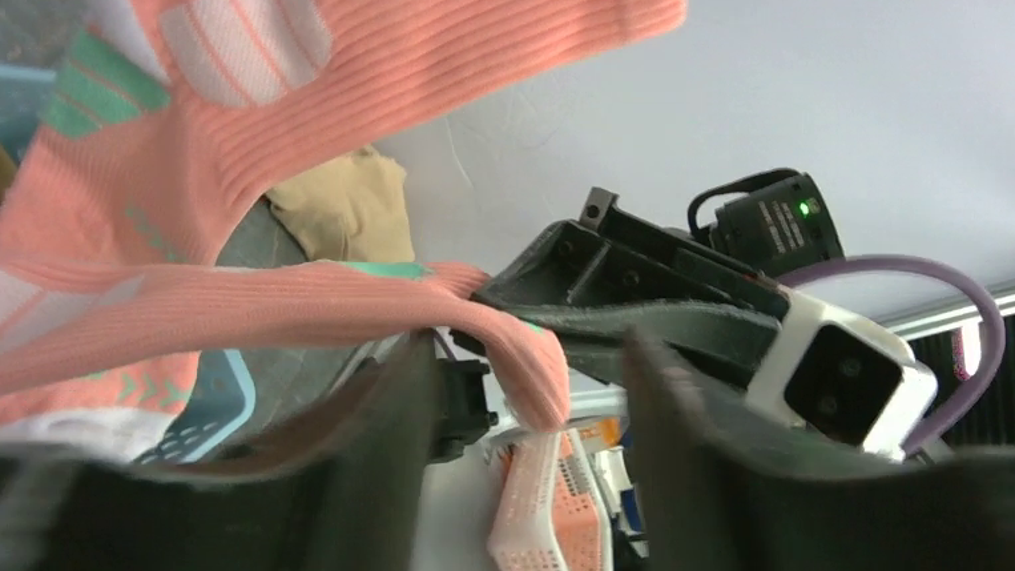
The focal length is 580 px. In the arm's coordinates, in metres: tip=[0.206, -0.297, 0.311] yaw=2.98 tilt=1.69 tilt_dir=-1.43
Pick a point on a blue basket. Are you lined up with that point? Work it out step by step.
Blue basket: at (7, 89)
Going straight down, the gripper lands at: (503, 344)
Gap right in the picture ≈ -0.116 m
Gap up in the picture ≈ 0.161 m
Picture right, in the arm's axes = (cos(yaw), sin(yaw)) = (cos(2.98), sin(2.98)) = (-0.987, 0.161)
Picture up, in the arm's axes = (-sin(yaw), cos(yaw)) = (-0.161, -0.987)
Move = gap right × picture right + gap up × picture up = -0.116 × (-0.987, 0.161) + 0.161 × (-0.161, -0.987) = (0.089, -0.178) m
New position = tip + move = (0.206, -0.297) + (0.089, -0.178) = (0.295, -0.475) m
Distance to move = √(0.089² + (-0.178)²) = 0.199 m
Lined up (within 0.02 m)? 0.199 ≥ 0.02, so no
